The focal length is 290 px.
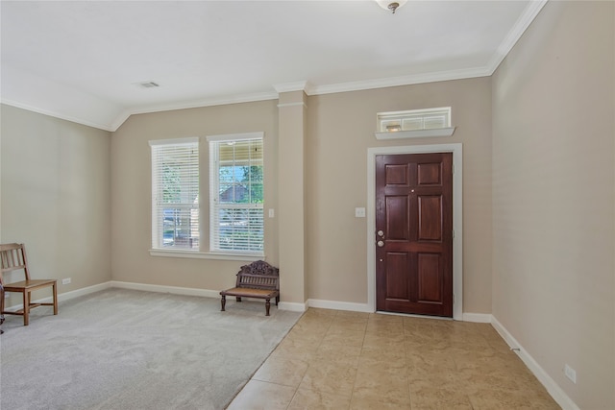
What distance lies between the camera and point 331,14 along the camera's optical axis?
2.40 meters

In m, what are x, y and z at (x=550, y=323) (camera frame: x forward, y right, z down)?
(2.12, 1.76, 0.86)

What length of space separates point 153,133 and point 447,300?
4.89 m

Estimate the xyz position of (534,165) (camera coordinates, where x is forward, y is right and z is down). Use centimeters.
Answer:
(234, 182, -32)

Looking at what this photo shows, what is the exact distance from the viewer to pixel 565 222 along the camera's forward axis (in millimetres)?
1933

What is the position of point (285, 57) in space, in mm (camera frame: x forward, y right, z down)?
(3109, -230, -1577)

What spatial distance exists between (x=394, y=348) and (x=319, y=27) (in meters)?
3.04

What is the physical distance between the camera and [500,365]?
2465 mm

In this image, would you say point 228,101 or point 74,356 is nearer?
point 74,356

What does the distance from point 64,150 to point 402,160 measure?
4800 millimetres

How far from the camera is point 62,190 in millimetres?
4277

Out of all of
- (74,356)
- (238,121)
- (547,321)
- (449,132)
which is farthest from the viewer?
(238,121)

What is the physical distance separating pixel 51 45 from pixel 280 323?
3.71 metres

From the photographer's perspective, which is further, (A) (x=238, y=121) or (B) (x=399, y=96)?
(A) (x=238, y=121)

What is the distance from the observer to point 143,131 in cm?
477

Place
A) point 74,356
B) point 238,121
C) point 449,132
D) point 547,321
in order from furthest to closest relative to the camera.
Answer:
point 238,121 → point 449,132 → point 74,356 → point 547,321

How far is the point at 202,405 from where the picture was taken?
6.54 feet

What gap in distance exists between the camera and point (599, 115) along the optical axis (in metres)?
1.62

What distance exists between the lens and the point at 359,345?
2.84 m

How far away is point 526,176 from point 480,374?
66.5 inches

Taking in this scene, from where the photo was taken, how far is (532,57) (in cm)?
238

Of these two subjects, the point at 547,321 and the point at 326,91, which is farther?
the point at 326,91

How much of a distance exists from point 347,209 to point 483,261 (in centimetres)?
168
